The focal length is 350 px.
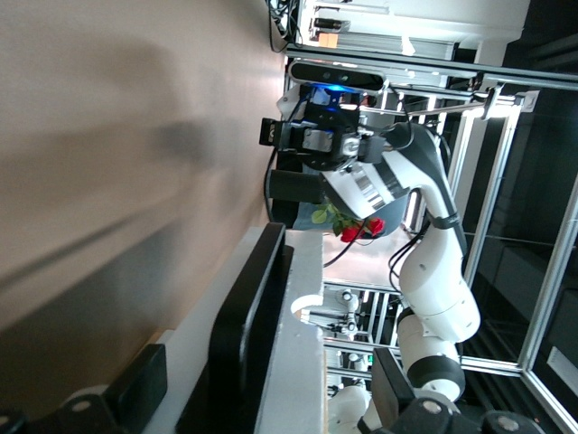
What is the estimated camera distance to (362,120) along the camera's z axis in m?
0.412

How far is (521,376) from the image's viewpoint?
4.819ft

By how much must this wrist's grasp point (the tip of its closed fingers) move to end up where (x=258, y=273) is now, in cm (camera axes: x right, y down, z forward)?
(-0.7, -3.5, 1.5)

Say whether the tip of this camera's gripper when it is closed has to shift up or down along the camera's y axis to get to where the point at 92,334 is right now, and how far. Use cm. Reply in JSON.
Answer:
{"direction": "down", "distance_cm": 3.2}

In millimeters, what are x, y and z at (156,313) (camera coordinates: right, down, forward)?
(-162, 110, 417)

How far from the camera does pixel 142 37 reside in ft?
1.022

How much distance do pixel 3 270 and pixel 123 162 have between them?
0.445ft

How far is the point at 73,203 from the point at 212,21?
358 millimetres

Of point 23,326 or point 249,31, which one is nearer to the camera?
point 23,326

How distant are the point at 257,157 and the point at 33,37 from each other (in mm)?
792

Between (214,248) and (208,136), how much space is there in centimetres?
21.2

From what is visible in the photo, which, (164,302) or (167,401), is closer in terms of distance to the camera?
(167,401)

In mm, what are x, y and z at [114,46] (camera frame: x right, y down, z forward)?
(-140, -137, 273)

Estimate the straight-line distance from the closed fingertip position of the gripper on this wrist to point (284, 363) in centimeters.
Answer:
1.2

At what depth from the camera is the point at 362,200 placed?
1.720 feet

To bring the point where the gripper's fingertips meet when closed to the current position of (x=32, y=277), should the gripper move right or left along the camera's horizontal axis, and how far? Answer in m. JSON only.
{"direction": "left", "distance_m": 0.154}

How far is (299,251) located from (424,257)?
387mm

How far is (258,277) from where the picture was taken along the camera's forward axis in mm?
175

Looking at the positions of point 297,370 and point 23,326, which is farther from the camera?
point 23,326

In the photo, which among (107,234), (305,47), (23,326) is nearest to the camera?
(23,326)

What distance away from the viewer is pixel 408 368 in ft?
2.098

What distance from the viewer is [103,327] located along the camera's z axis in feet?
1.006

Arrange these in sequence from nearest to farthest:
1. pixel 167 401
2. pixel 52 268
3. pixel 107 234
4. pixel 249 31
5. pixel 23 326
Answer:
pixel 167 401, pixel 23 326, pixel 52 268, pixel 107 234, pixel 249 31

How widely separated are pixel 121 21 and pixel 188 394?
0.284 meters

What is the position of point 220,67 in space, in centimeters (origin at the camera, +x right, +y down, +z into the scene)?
(-11.2, -24.2, 55.0)

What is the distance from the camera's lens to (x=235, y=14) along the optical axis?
0.591 meters

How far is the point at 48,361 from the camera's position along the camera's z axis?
242mm
